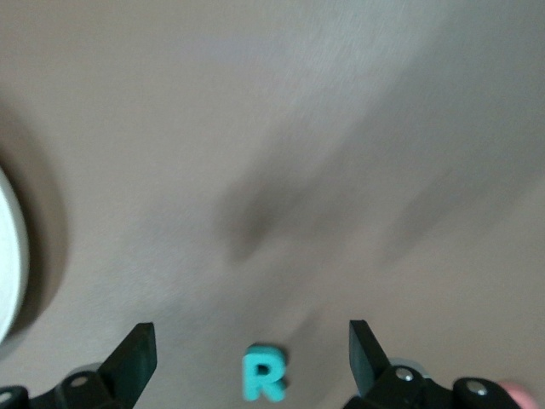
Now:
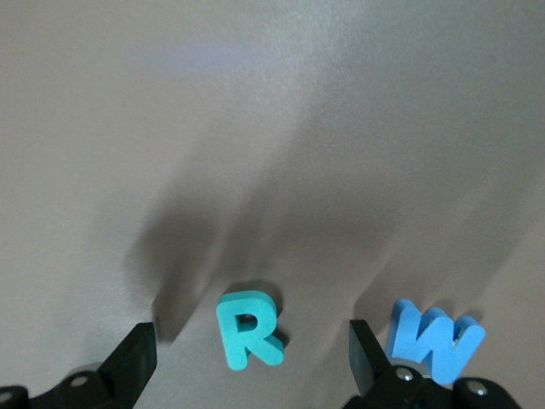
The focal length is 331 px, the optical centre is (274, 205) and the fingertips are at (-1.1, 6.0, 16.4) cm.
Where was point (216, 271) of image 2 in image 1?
[244, 325]
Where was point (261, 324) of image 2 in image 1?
[272, 372]
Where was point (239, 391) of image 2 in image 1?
out of view
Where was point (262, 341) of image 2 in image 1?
[271, 383]
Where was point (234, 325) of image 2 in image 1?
[254, 370]
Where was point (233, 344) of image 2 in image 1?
[250, 383]
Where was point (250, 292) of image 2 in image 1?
[268, 349]
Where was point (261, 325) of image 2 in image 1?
[272, 373]
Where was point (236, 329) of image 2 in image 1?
[254, 373]
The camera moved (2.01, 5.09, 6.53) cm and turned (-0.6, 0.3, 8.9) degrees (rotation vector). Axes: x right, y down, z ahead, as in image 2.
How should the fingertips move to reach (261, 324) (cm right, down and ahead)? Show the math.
Same point in image 1: (272, 372)
Lens distortion: small
With the camera's turn undone = (272, 372) rotated by (0.6, -0.3, -8.9) degrees = (296, 366)
Shift in y = 366 - 324 = 42 px
Pixels from centre = 366 - 205 = 161 px
Depth = (focal length * move down - pixels from centre * move ahead) / shift = (331 * 5.09 - 161 * 6.53) / 42 = (1684.79 - 1051.33) / 42 = 633.46 / 42 = 15.1 cm
Right of the camera = (x - centre x) * depth / focal length = (261 - 274) * 15.1 / 331 = -0.6 cm
Down from the camera = (y - centre y) * depth / focal length = (324 - 205) * 15.1 / 331 = 5.4 cm
Offset = (right, down, depth) - fingertips = (-0.6, 5.4, 15.1) - (-1.1, 6.0, 16.4) = (0.5, -0.6, -1.3) cm
Between the fingers? yes
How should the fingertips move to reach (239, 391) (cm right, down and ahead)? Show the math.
Same point in image 1: out of view, so can't triangulate
Depth by eye ≈ 15.9 cm
Right of the camera = (x - centre x) * depth / focal length = (239 - 274) * 15.9 / 331 = -1.7 cm
Down from the camera = (y - centre y) * depth / focal length = (391 - 205) * 15.9 / 331 = 8.9 cm
Offset = (right, down, depth) - fingertips = (-1.7, 8.9, 15.9) - (-1.1, 6.0, 16.4) = (-0.6, 2.9, -0.5) cm
Between the fingers? no
